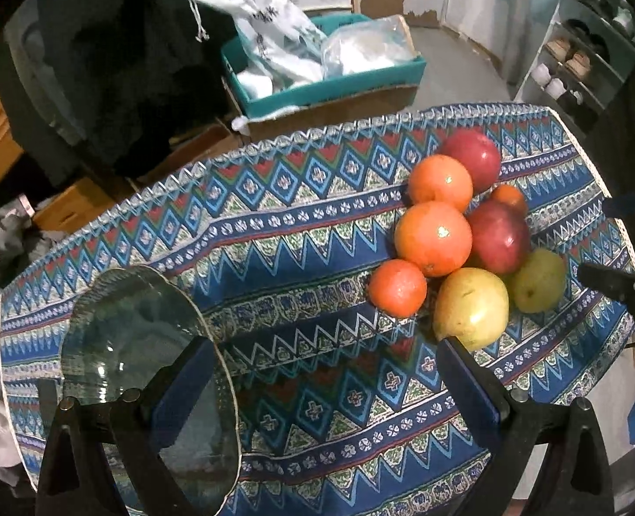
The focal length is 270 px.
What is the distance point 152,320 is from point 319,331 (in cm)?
15.8

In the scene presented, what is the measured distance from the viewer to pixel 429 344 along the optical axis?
8.34 inches

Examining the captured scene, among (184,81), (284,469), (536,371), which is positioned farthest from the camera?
(184,81)

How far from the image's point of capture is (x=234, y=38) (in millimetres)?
393

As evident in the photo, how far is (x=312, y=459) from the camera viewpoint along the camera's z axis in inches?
6.35

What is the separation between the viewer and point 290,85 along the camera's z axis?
0.408 meters

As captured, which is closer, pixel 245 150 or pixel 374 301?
pixel 374 301

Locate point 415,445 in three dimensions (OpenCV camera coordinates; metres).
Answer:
(0.081, 0.156, 0.172)

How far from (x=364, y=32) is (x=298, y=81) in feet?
0.511

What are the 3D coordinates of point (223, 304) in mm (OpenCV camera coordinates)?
(-76, 37, 205)

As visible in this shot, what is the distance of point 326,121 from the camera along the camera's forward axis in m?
0.433

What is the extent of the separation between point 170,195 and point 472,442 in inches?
15.39

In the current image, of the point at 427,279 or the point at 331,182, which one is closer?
the point at 427,279

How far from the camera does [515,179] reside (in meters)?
0.274

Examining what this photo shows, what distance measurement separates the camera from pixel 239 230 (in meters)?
0.230

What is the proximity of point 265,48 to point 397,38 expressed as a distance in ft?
0.760

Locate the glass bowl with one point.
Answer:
(151, 359)

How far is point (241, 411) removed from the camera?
17.6cm
